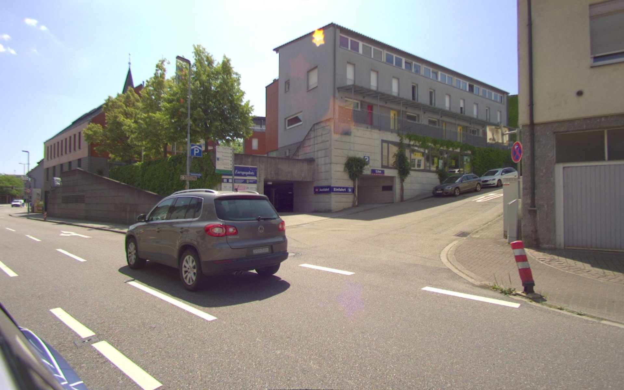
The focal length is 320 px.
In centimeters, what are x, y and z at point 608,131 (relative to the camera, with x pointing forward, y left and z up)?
(787, -731, 146)

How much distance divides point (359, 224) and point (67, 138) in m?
38.2

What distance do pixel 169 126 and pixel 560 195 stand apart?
62.9ft

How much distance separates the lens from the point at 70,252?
30.2ft

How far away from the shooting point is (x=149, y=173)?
23931 mm

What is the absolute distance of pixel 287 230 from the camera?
486 centimetres

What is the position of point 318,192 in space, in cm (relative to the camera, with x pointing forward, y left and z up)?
(2232, -77, 7)

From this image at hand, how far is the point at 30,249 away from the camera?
33.3 feet

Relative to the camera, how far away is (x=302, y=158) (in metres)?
22.7

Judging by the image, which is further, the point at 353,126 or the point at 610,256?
the point at 353,126

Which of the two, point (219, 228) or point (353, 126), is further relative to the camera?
point (353, 126)

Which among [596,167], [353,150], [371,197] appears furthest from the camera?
[371,197]

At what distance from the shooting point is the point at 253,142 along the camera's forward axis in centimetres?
5389

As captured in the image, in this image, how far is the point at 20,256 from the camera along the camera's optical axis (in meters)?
8.73

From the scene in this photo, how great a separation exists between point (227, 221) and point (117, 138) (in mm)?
29279

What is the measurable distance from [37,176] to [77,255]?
177ft

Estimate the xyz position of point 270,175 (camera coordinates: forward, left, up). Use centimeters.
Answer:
(2081, 236, 117)

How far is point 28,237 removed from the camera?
44.0ft

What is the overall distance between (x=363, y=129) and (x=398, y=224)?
35.8 ft

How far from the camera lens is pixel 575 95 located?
7874mm

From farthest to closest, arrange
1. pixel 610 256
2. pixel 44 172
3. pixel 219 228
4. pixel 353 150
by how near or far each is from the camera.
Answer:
pixel 44 172 > pixel 353 150 > pixel 610 256 > pixel 219 228

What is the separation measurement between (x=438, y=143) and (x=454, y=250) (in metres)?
21.1

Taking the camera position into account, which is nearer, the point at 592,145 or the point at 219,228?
the point at 219,228
